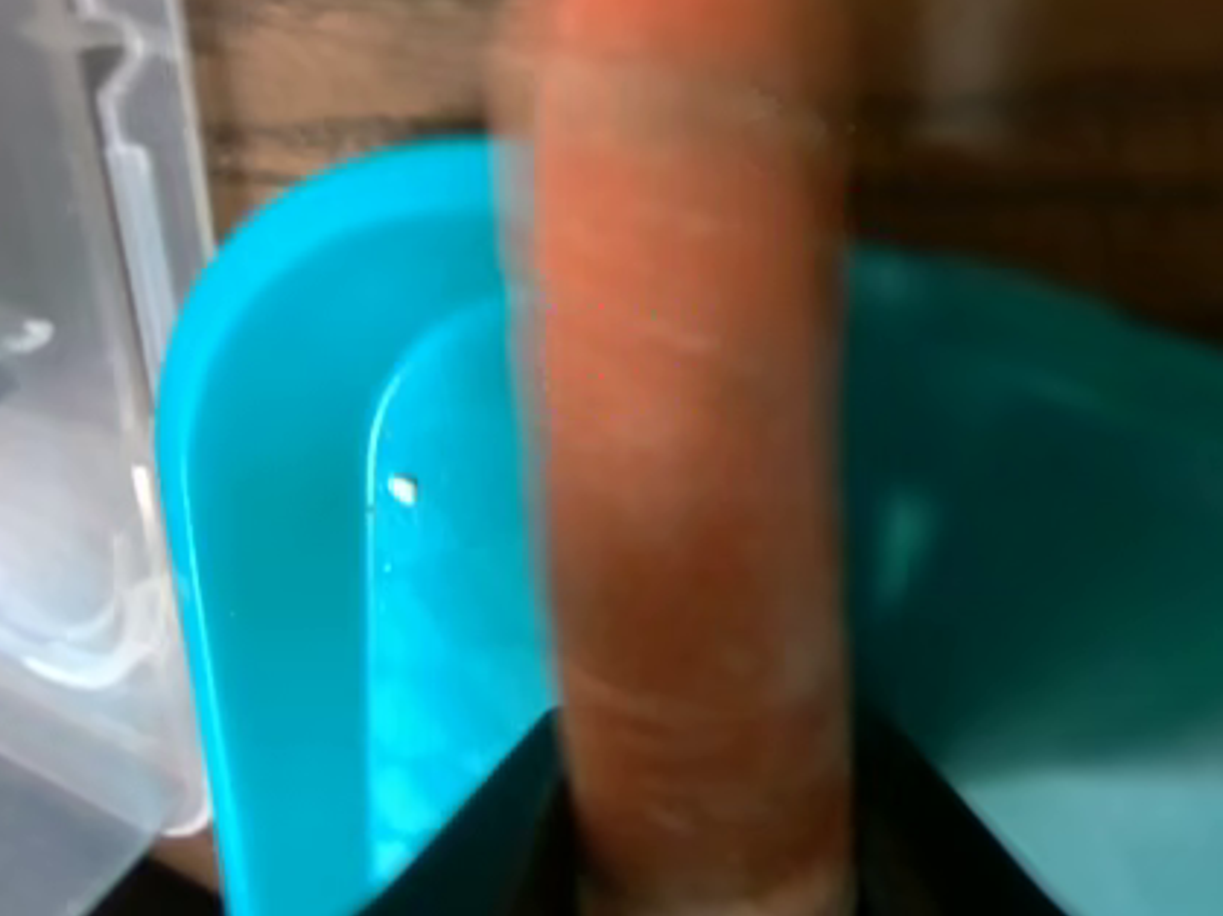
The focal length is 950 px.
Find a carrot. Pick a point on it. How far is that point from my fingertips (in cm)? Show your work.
Where the fingertips would meet: at (712, 758), depth ≈ 9.5 cm
Carrot: at (678, 479), depth ≈ 6.8 cm
Ahead = object depth - fingertip depth = 6.8 - 9.5 = -2.7 cm
Right of the fingertips ≈ -0.2 cm
Down from the fingertips ≈ -3.0 cm
Straight-line distance = √(ahead² + right² + down²) = √((-2.7)² + (-0.2)² + (-3.0)²) = 4.0 cm
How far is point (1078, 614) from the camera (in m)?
0.083
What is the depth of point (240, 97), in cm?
9.4
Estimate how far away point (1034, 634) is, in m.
0.086
